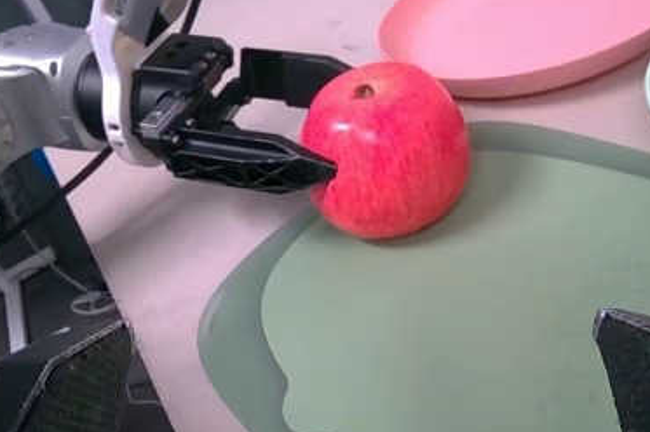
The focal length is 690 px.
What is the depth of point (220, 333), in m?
0.326
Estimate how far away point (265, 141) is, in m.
0.299
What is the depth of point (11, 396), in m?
0.070
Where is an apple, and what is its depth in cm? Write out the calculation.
Pixel: (385, 121)
Edge pixels: (371, 65), (403, 235)
Size in the image = √((403 - 371)² + (235 - 65)²) = 173 px
True size ≈ 7.5 cm
Distance = focal length · true size / size in the image = 690 · 7.5 / 173 = 29.9 cm
